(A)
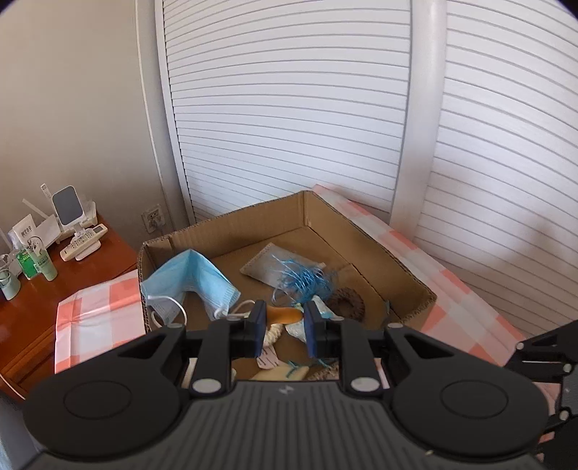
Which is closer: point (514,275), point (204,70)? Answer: point (514,275)
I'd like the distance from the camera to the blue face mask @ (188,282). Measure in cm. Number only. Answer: 30.9
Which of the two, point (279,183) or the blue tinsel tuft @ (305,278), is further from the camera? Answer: point (279,183)
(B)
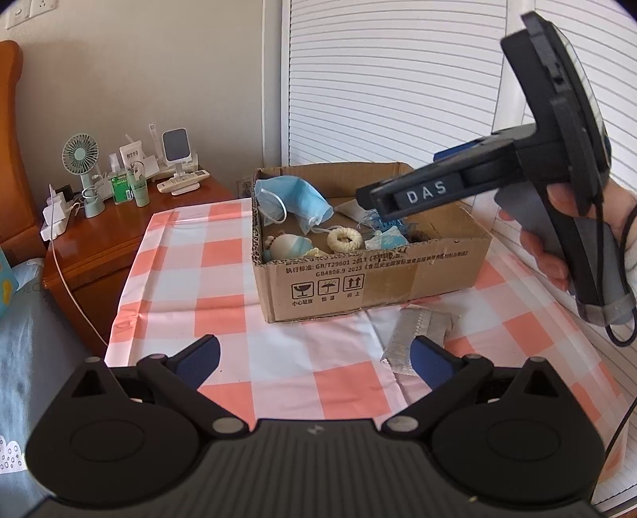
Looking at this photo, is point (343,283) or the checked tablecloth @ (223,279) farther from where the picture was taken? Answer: checked tablecloth @ (223,279)
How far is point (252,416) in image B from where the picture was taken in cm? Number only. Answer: 22.2
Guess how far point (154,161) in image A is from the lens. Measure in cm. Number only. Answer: 84.7
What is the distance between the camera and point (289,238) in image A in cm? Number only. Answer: 41.0
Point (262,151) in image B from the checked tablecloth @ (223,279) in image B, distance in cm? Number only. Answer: 83.9
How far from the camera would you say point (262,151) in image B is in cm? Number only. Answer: 105.2
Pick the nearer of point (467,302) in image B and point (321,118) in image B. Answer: point (467,302) in image B
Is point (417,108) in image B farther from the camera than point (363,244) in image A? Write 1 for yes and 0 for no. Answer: 1
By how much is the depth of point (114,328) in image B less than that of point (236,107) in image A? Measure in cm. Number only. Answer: 30.9
